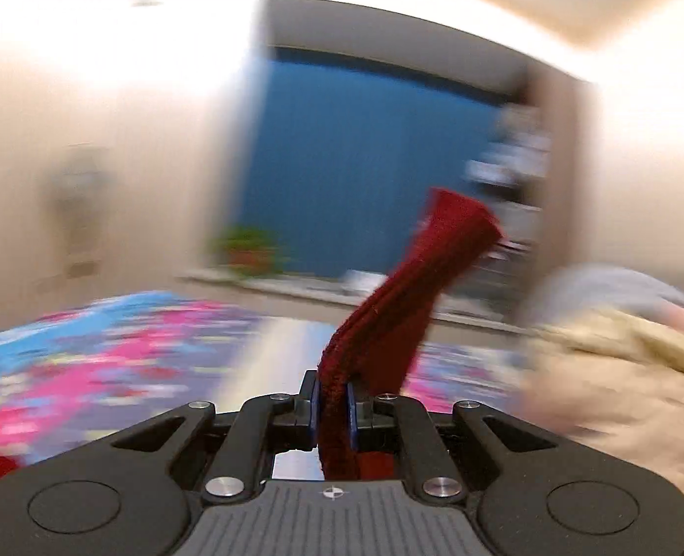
The distance between the camera and the blue curtain at (x=363, y=169) comes out to 251 centimeters.
The distance between the camera and the potted plant at (x=250, y=251) comes out to 210 centimeters.
The distance between the camera and pixel (x=506, y=322) comes out to 206 centimeters.
The distance between the camera and pixel (x=43, y=224) comes out to 148 centimeters.
The distance between the camera and pixel (x=28, y=293) comes out to 143 centimeters.
